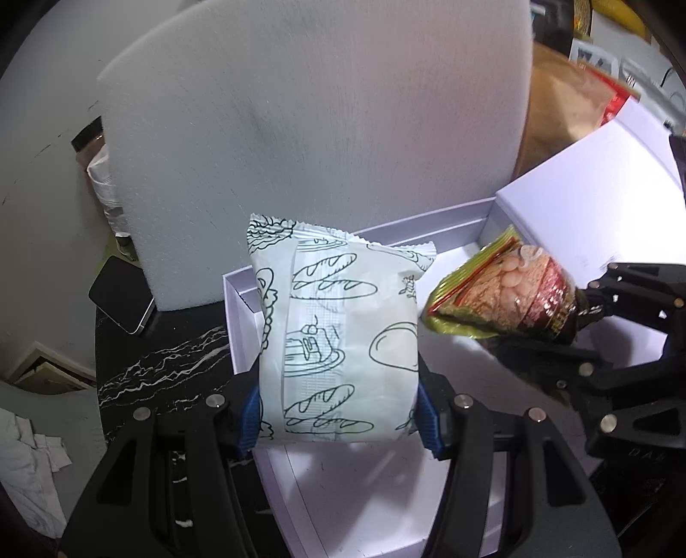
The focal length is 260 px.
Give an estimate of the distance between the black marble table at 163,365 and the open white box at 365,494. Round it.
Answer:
20 cm.
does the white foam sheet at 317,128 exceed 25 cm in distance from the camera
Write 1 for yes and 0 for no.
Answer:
0
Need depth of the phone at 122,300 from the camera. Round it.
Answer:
22 cm.
